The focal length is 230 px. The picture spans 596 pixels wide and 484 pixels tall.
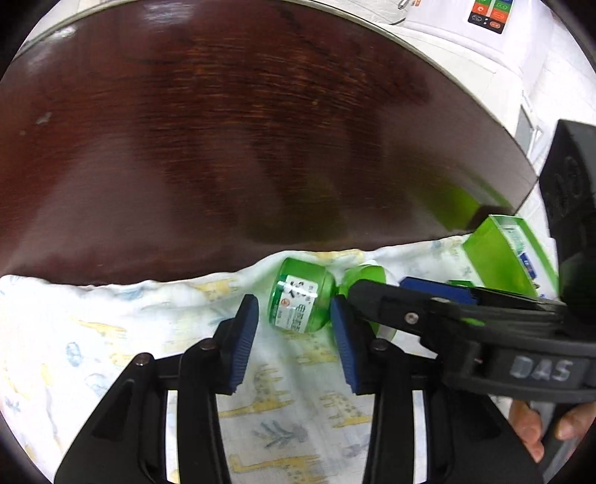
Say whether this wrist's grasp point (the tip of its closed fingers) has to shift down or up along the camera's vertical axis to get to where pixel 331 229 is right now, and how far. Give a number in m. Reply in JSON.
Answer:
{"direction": "up", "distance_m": 0.044}

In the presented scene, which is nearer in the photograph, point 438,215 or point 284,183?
point 284,183

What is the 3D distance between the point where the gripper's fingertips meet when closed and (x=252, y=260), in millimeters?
40

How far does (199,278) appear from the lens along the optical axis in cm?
12.7

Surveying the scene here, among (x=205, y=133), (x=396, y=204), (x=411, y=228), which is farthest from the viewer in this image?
(x=411, y=228)

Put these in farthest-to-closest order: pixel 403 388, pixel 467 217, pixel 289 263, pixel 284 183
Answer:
1. pixel 467 217
2. pixel 289 263
3. pixel 284 183
4. pixel 403 388

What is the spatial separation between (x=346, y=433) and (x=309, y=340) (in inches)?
2.86

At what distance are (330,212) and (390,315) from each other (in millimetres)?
71

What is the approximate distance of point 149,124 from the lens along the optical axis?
61mm

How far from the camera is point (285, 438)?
10.0 cm

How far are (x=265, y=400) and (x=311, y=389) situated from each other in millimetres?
30

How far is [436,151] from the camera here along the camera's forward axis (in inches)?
4.68

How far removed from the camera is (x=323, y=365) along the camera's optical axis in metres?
0.136

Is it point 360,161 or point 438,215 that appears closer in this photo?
point 360,161

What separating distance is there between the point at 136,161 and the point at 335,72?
85 millimetres

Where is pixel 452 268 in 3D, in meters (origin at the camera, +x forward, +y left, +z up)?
(0.239, -0.194, -0.032)

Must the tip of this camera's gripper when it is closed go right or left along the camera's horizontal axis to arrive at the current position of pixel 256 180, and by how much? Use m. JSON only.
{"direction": "left", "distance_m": 0.019}

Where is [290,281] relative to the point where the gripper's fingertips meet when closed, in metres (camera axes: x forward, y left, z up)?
(-0.009, 0.004, 0.014)

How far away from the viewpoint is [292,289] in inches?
4.71

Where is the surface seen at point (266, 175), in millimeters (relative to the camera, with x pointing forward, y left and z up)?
(99, 15, 31)

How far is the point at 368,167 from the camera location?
114 mm

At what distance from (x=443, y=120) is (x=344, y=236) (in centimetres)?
10.4

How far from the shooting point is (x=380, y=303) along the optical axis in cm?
8.9

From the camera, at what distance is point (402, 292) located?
0.281 ft

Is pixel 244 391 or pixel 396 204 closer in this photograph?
pixel 244 391

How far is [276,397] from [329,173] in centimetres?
13.3

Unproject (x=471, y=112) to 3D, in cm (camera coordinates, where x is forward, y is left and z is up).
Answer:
(9.8, -11.4, 8.6)
